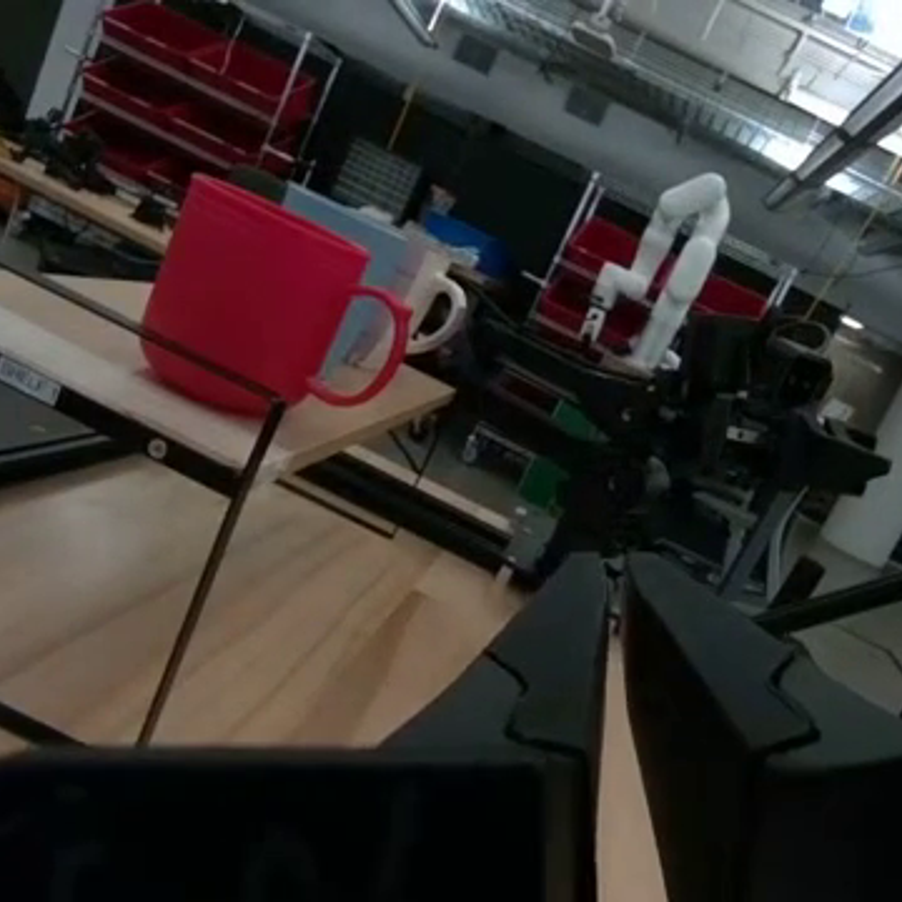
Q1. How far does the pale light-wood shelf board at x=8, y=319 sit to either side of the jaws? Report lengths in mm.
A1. Roughly 248 mm left for the pale light-wood shelf board at x=8, y=319.

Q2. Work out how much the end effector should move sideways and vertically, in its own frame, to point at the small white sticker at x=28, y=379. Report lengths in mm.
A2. The sideways and vertical offset from the gripper's axis to the small white sticker at x=28, y=379 is 217 mm left and 23 mm down.

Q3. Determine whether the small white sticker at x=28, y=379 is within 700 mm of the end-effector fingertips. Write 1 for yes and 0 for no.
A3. 1

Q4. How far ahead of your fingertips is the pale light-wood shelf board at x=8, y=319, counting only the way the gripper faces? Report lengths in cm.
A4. Approximately 25.3 cm.

